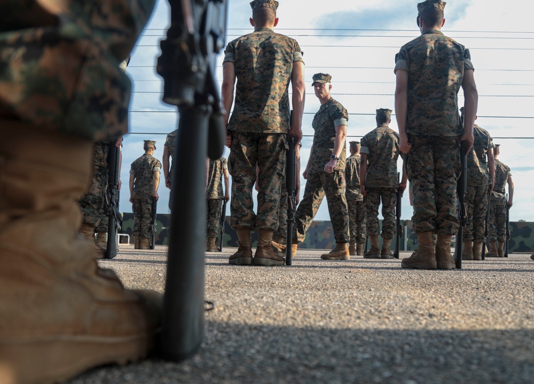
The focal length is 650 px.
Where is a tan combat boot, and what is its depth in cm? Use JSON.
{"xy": [422, 253], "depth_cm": 448.2}
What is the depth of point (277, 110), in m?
4.458
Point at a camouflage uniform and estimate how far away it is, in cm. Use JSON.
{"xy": [260, 124], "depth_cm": 438.7}
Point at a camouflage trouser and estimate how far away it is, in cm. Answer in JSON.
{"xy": [434, 182], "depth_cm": 450.3}
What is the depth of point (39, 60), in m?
2.076
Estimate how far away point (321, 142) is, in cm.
584.3
